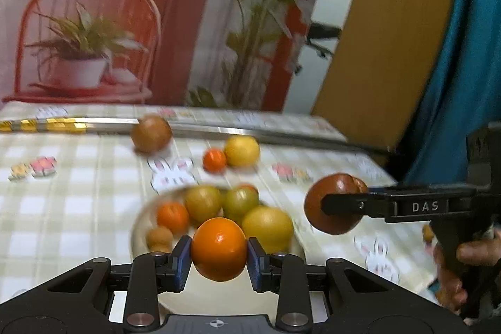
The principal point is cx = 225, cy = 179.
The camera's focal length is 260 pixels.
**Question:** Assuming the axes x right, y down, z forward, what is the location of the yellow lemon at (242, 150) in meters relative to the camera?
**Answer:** (0.040, -0.048, 0.420)

